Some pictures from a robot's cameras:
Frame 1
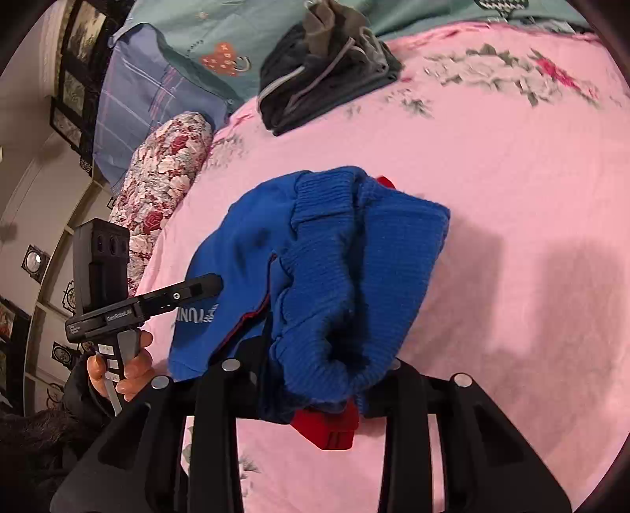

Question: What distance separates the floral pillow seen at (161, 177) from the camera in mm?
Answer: 610

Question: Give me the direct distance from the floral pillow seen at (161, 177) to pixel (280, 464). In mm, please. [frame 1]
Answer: 761

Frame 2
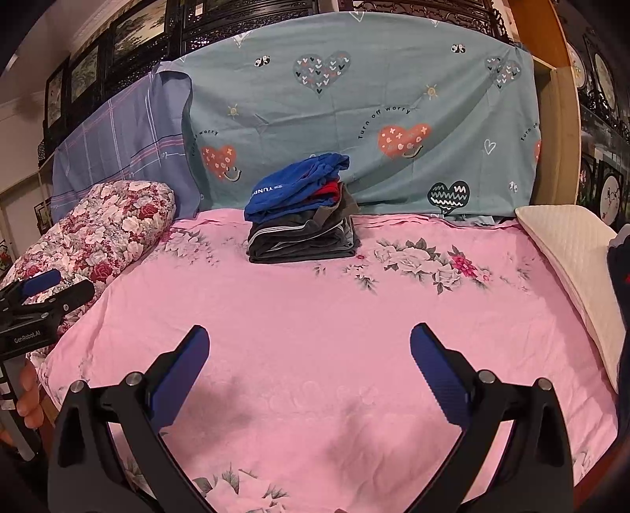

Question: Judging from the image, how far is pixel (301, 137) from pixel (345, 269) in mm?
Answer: 416

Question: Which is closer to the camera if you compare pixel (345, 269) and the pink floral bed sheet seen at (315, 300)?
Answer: pink floral bed sheet seen at (315, 300)

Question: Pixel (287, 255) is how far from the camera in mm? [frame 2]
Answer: 542

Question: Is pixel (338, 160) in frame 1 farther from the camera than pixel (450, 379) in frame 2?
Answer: yes

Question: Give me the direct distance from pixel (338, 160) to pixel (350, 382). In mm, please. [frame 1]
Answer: 250

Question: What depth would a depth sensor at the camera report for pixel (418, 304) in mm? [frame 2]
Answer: 399

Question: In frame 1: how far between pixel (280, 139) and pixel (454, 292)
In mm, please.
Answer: 390

